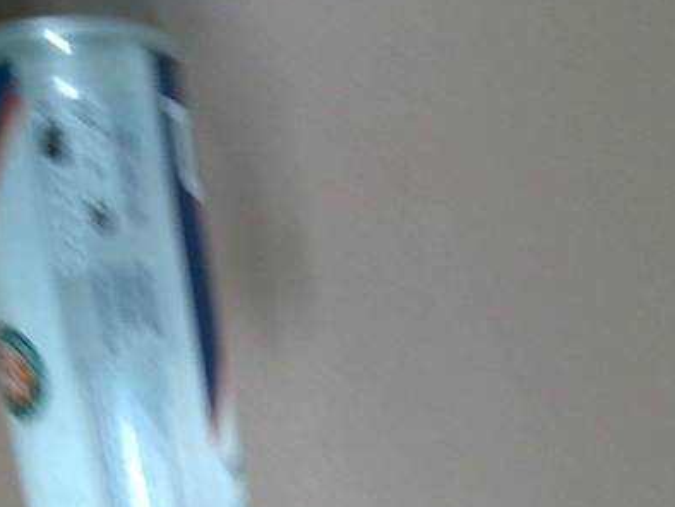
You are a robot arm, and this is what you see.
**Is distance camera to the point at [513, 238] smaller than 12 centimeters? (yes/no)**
No

